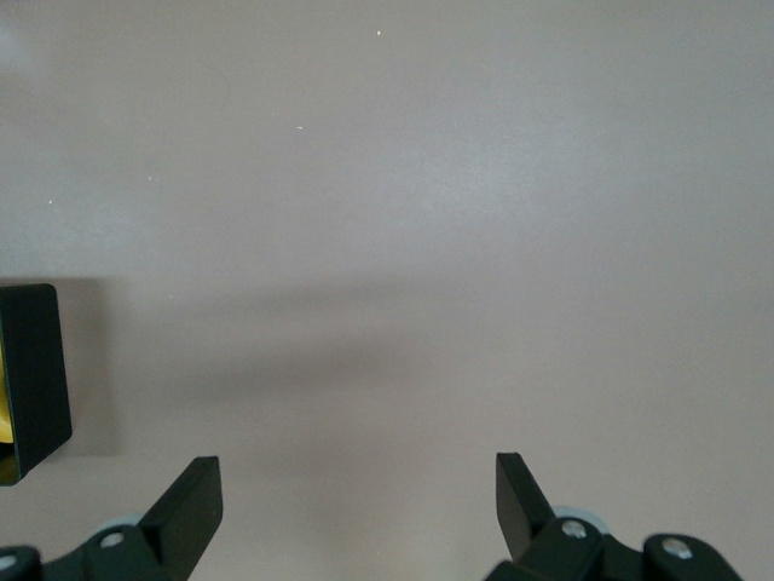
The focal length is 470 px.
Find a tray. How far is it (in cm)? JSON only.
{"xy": [33, 369], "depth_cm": 58.5}
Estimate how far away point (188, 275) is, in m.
0.618
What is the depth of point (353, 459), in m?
0.647
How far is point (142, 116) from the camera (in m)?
0.591
